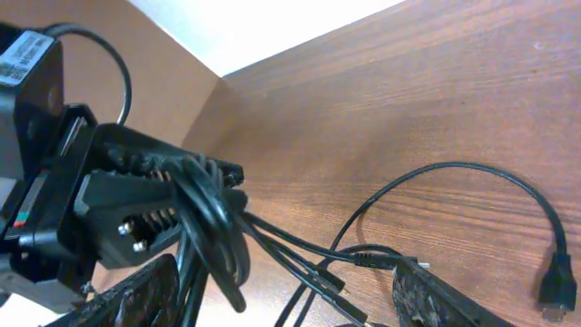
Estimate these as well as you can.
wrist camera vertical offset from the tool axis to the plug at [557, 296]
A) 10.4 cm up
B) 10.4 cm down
B)
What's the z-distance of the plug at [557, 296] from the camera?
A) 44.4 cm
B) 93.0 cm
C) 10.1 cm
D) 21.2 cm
D)
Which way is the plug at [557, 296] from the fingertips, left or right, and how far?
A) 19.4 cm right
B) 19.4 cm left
A)
